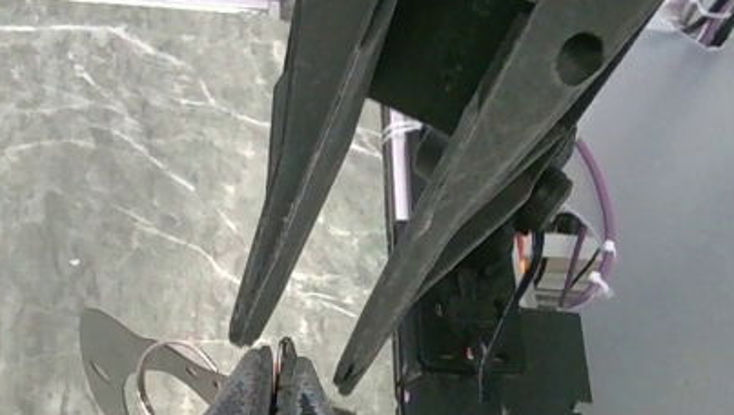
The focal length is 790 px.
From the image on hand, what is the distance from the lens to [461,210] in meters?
0.153

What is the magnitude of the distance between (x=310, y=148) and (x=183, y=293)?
0.378 m

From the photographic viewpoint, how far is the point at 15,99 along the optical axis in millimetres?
585

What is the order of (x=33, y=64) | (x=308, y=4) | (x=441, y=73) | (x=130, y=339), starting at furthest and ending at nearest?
1. (x=33, y=64)
2. (x=130, y=339)
3. (x=441, y=73)
4. (x=308, y=4)

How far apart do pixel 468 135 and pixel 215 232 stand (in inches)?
16.16

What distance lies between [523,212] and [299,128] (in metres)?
0.311

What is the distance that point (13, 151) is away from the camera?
1.822ft

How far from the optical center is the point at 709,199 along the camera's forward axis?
0.628 metres

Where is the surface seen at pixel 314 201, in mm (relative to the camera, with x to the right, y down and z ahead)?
(-11, -1, 160)

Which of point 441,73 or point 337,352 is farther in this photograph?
point 337,352

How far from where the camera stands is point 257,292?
0.159 metres

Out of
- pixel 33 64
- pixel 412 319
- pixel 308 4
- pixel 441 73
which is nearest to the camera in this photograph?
pixel 308 4

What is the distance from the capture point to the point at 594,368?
521 millimetres

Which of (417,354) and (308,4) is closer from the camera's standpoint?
(308,4)

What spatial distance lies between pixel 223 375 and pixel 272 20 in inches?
12.94

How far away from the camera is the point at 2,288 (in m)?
0.490

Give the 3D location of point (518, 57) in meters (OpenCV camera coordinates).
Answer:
(0.027, -0.027, 0.148)

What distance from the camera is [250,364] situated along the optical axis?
0.432 feet

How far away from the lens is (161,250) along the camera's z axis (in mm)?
525

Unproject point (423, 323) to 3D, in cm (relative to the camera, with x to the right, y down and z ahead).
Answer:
(3.6, 7.6, 51.1)

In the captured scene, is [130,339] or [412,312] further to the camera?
[412,312]

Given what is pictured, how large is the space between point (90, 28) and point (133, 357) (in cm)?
30.0

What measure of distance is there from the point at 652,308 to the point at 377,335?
17.54 inches
